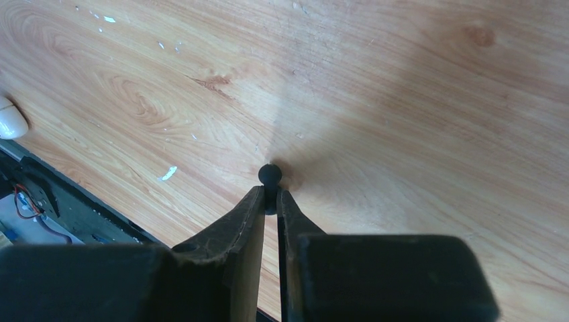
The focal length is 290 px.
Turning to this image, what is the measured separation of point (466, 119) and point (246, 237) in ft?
0.28

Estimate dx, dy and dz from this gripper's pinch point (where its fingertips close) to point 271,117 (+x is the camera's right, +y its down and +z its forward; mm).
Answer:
(1, -38, -9)

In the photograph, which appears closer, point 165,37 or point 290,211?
point 290,211

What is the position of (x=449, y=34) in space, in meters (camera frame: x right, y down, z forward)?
(0.053, -0.039, 0.090)

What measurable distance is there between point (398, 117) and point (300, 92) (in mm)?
42

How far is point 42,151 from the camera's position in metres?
0.32

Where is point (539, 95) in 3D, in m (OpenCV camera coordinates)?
(0.079, -0.019, 0.087)

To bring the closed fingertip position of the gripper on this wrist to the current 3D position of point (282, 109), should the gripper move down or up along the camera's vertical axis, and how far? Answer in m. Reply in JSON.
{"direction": "up", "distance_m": 0.042}

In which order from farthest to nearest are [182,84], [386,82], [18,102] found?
[18,102]
[182,84]
[386,82]

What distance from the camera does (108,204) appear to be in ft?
1.01

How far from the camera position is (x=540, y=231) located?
0.355 ft

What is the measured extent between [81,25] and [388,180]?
0.20 m

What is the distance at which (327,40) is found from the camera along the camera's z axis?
10.9 centimetres

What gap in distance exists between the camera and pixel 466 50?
0.09 metres

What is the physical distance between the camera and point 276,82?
129 millimetres

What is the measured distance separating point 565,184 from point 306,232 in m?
0.09

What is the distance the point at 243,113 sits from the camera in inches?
5.84

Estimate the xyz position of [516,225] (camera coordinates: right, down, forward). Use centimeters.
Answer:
(9.2, 2.6, 11.1)

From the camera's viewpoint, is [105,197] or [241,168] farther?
[105,197]

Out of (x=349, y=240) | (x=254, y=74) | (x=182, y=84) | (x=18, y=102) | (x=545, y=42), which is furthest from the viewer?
(x=18, y=102)

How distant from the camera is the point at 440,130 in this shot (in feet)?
0.35

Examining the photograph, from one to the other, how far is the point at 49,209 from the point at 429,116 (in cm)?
49.2

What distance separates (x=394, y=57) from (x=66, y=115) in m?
0.27

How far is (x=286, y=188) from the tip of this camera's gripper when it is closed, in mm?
15

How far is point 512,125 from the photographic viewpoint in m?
0.09

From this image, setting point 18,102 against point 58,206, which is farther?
point 58,206

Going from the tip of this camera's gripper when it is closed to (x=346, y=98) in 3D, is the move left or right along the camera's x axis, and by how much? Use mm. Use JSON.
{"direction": "right", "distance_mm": 32}
